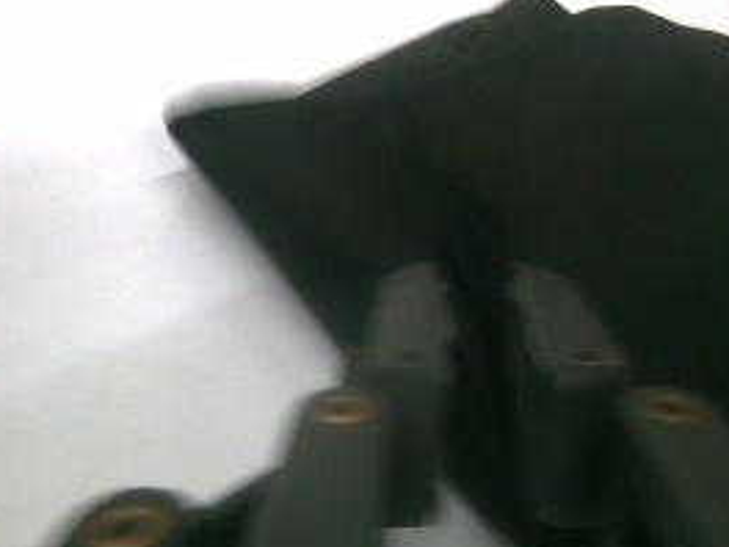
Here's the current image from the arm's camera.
**Question:** Point (200, 95) vs point (592, 421): is the first one nearer the camera? Answer yes or no.
**Answer:** No

**Question:** How far is the black cloth located at (683, 183) from where the picture was taken, in millimeters? A rough figure will do. Don't use digits.
**Answer:** One hundred fifty-one millimetres

**Question:** distance from camera to point (4, 366), in millimeters? A rough figure will do. Don't use digits.
**Answer:** One hundred seventeen millimetres

**Question:** how far is it point (103, 153) to the black cloth located at (683, 183)
(Unit: millimeters) A rough figure will do. Don't use digits.
**Answer:** One hundred forty-four millimetres

**Question:** Depth estimate for point (653, 48), please. (Unit: millimeters) A rough figure will do. Don't use digits.
**Answer:** One hundred seventy millimetres

**Question:** What's the as-the-crow-flies distance from point (4, 366) to point (653, 48), in millimeters? A rough figure will do. Don't use digits.
**Answer:** One hundred eighty-one millimetres

**Question:** From the camera, how far is point (363, 103), in millimeters? A rough figure will do. Don't use digits.
**Answer:** One hundred forty-eight millimetres

